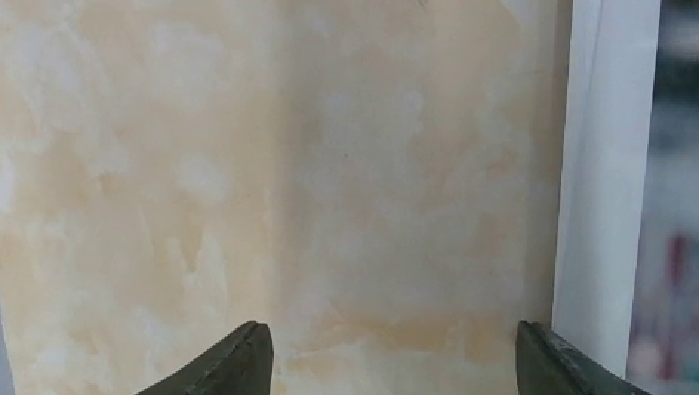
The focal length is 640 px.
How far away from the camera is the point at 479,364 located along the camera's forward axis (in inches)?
6.01

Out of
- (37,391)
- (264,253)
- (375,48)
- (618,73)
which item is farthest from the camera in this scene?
(37,391)

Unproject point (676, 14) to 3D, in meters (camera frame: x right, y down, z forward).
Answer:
(0.063, -0.035, 0.123)

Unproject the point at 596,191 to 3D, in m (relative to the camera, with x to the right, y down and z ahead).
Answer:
(0.052, -0.001, 0.133)

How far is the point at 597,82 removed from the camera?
0.428 ft

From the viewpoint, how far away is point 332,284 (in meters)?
0.167

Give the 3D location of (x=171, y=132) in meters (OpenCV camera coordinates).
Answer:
(-0.049, -0.018, 0.183)

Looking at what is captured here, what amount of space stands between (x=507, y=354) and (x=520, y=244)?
1.07 inches

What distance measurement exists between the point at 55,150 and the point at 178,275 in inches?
2.19

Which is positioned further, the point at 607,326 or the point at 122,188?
the point at 122,188

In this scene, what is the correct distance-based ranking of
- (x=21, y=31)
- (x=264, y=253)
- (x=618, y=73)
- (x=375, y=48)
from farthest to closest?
(x=21, y=31), (x=264, y=253), (x=375, y=48), (x=618, y=73)

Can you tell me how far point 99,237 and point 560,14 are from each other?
145mm

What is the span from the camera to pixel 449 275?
0.502 feet

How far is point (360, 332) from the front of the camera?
16.5cm

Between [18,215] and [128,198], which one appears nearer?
[128,198]

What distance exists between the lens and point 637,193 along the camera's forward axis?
0.129m

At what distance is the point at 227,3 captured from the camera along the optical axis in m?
0.169

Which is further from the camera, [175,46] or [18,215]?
[18,215]

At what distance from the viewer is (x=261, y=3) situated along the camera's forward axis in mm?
165

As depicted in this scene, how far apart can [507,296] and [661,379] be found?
38mm

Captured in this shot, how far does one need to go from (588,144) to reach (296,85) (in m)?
0.072

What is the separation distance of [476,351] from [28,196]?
0.148m

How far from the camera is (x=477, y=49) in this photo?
144mm
